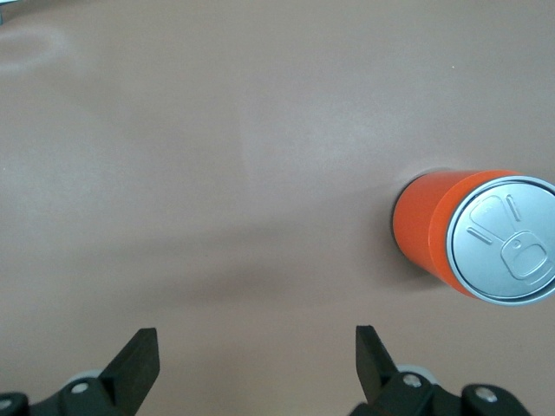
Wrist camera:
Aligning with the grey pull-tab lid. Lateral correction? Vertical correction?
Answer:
right: 29.6 cm, up: 0.6 cm
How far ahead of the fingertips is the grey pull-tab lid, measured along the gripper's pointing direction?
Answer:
25.9 cm
